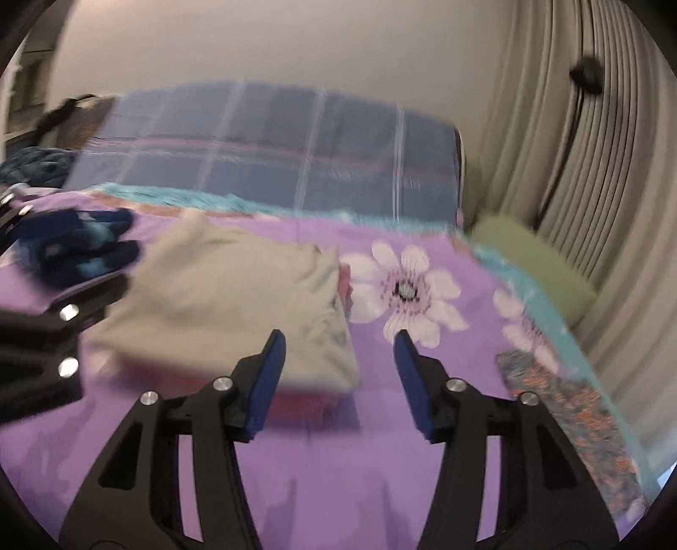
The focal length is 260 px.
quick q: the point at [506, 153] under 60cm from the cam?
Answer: No
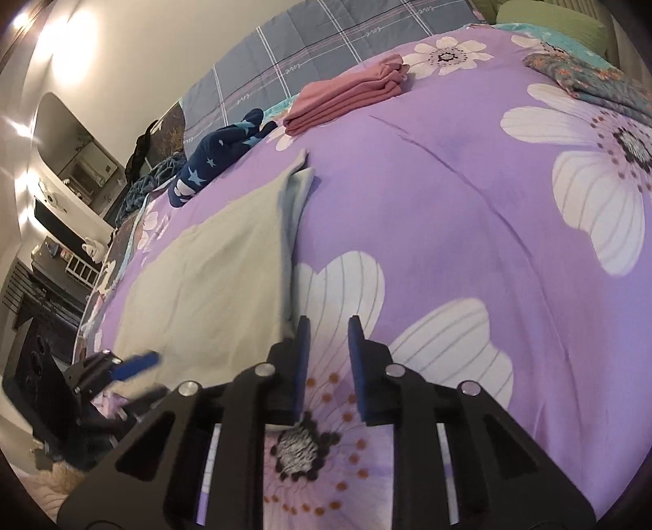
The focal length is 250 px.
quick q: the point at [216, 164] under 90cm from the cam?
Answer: Yes
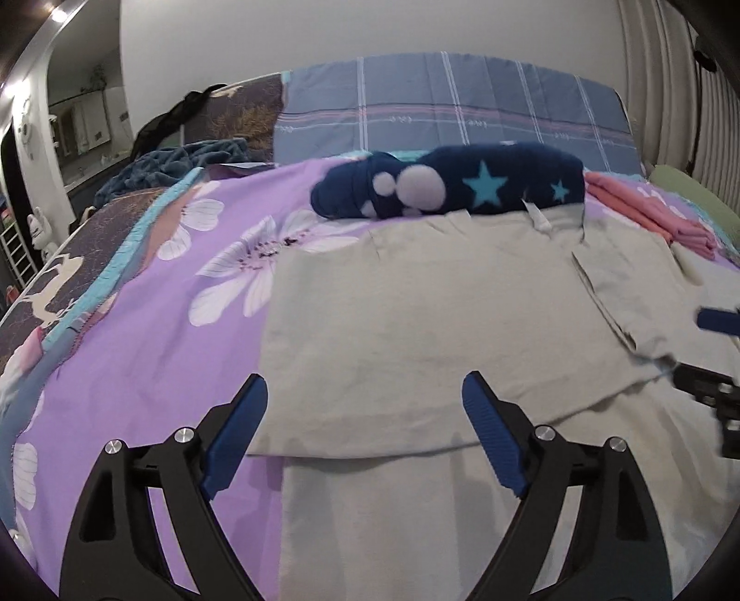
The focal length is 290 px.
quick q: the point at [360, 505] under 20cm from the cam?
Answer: Yes
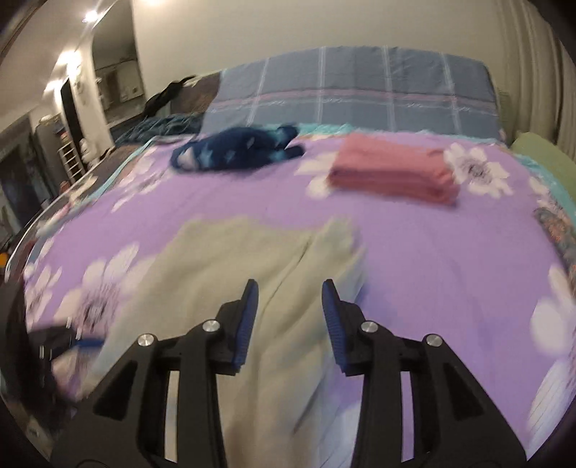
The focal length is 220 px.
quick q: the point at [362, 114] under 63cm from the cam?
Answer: No
